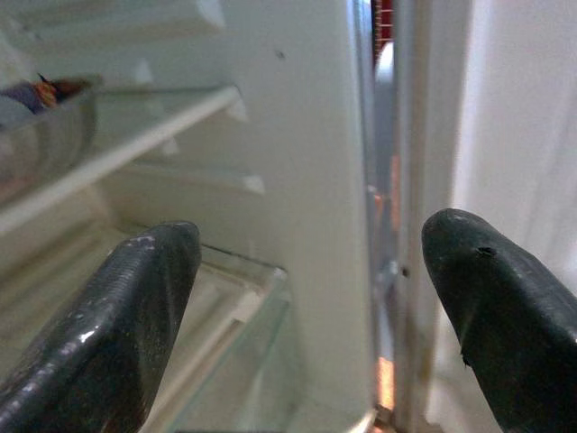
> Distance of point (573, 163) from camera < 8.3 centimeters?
No.
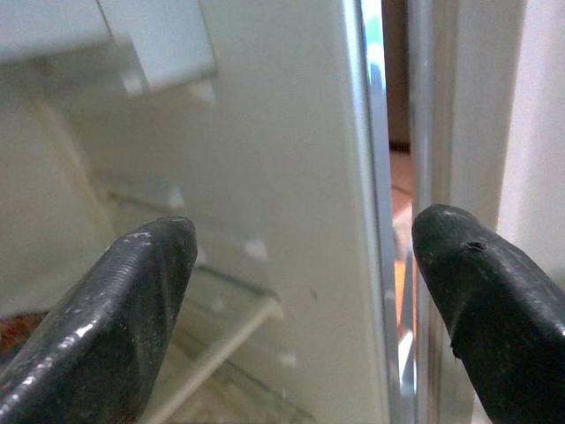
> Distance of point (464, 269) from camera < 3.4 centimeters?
No.
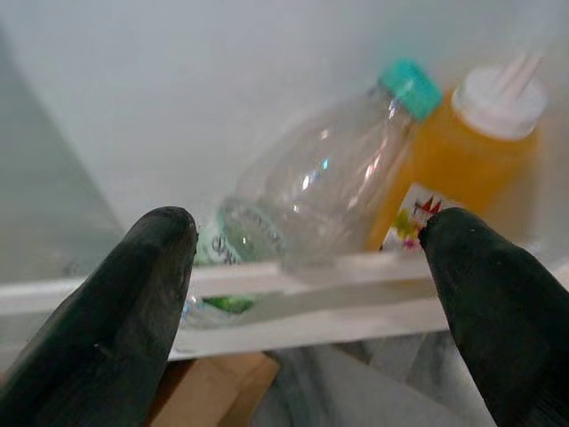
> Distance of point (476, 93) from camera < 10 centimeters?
No.
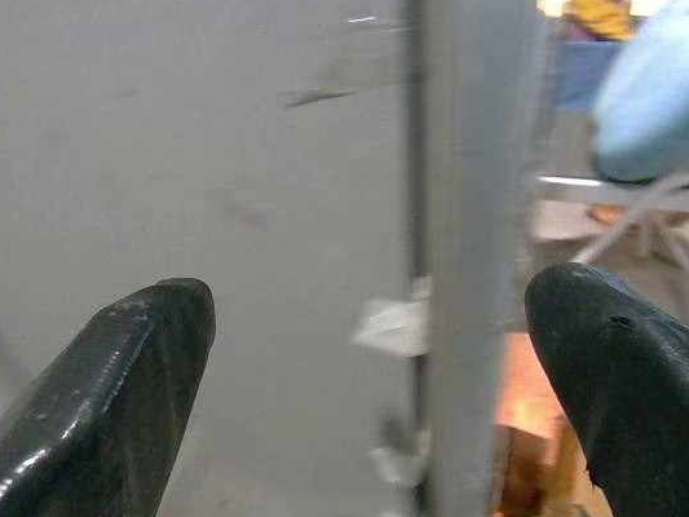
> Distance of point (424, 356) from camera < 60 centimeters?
Yes.
